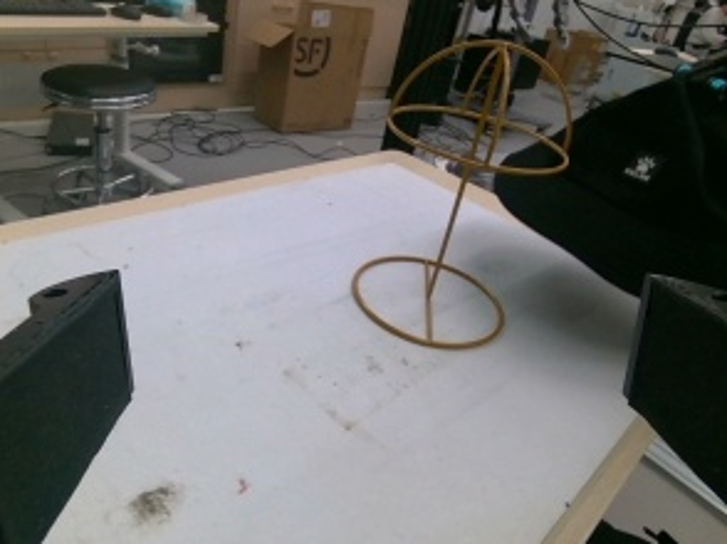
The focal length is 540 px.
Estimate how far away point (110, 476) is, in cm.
33.2
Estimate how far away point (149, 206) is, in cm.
63.6
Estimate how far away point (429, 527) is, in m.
0.339
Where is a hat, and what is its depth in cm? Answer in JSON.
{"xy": [646, 208], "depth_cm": 47.8}
